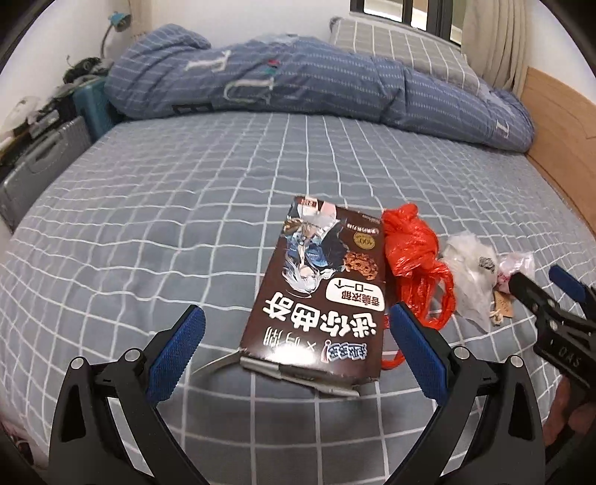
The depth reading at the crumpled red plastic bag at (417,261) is 16.5 centimetres.
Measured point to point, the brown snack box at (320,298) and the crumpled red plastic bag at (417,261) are 8.5 centimetres apart.
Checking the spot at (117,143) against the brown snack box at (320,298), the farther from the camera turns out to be the spot at (117,143).
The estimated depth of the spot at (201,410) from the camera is 12.2 centimetres.
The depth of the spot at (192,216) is 26.8 centimetres.
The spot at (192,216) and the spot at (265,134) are 31.3 centimetres apart.
